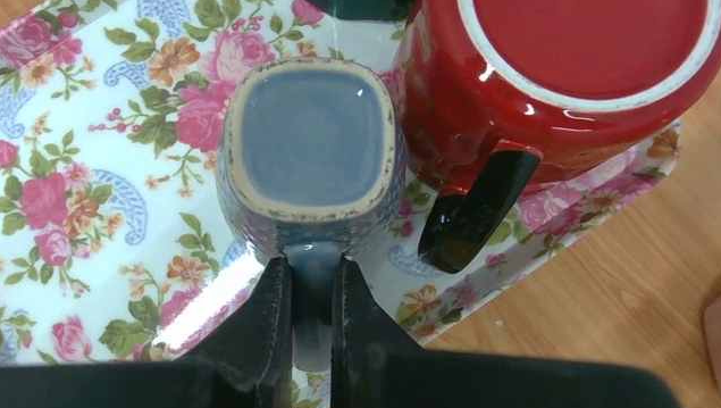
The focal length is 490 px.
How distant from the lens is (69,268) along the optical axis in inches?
7.88

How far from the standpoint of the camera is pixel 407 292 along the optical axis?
20.5cm

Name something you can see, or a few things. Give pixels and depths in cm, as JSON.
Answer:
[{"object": "grey-blue square mug", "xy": [310, 160], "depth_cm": 12.1}, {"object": "red mug", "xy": [573, 46], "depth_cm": 13.3}, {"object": "floral tray", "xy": [40, 171], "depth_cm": 20.6}]

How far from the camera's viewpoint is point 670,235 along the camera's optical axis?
217 mm

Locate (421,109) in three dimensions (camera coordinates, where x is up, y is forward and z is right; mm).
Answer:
(32, 168, 20)

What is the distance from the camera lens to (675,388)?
0.115 feet

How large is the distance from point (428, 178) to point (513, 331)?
0.238ft

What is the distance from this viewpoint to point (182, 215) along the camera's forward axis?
0.675 ft

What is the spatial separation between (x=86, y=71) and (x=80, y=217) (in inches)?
2.72

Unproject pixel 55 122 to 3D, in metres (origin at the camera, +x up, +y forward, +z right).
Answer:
(0.038, 0.210, -0.140)

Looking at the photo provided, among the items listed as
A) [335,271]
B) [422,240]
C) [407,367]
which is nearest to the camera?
[407,367]

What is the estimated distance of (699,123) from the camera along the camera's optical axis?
0.23 m

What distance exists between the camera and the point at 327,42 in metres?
0.22

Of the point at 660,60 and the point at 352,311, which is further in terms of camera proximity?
the point at 660,60

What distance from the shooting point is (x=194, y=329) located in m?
0.20

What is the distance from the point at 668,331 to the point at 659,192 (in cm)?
5.8

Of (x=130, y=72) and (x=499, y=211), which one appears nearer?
(x=499, y=211)

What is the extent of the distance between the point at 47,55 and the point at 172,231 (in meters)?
0.11
